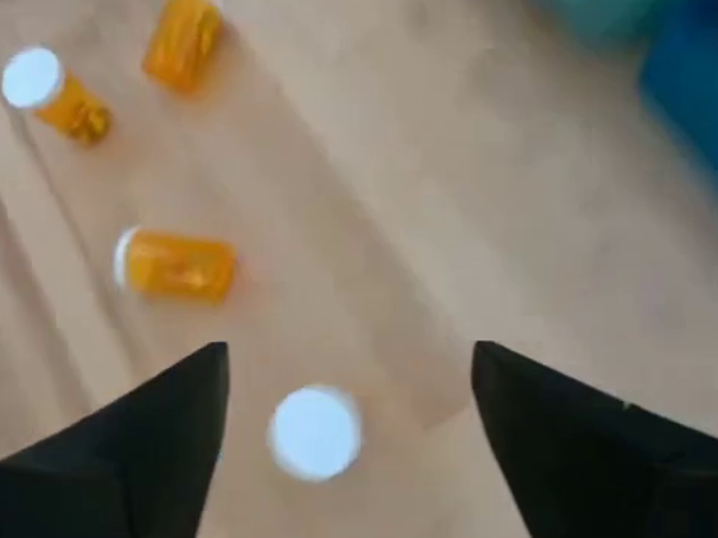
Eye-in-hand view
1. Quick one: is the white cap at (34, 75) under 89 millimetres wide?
yep
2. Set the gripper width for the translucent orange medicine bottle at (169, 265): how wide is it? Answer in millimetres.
roughly 40 millimetres
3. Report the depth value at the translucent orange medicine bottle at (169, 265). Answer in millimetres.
Roughly 317 millimetres from the viewpoint.
